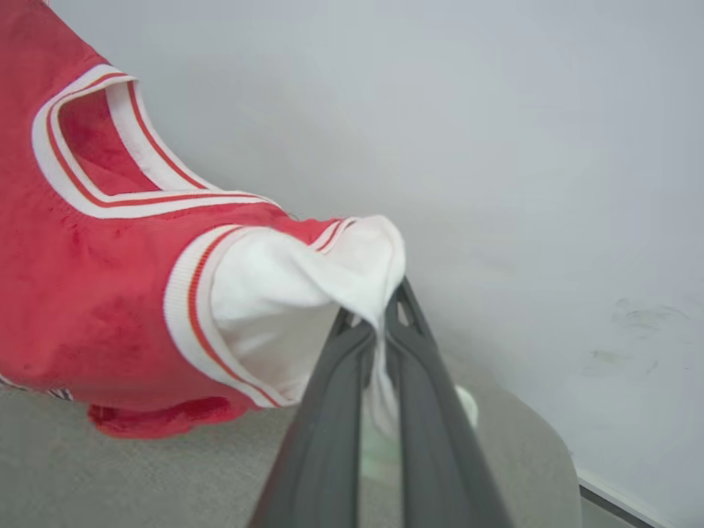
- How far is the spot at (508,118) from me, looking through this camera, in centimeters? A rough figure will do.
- The distance between the lens and the spot at (508,118) is 39 cm.
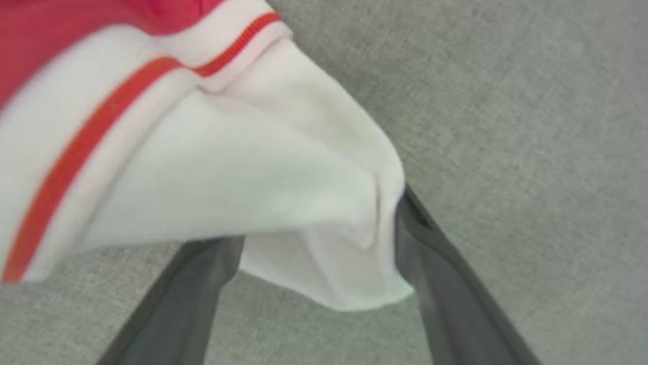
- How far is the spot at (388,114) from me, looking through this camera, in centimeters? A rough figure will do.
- The distance between the lens and the spot at (388,114) is 11 cm.
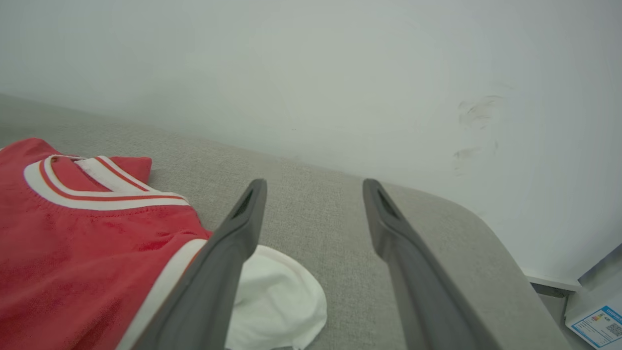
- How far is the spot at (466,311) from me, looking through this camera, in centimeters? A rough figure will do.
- The distance between the lens and the spot at (466,311) is 5 cm.
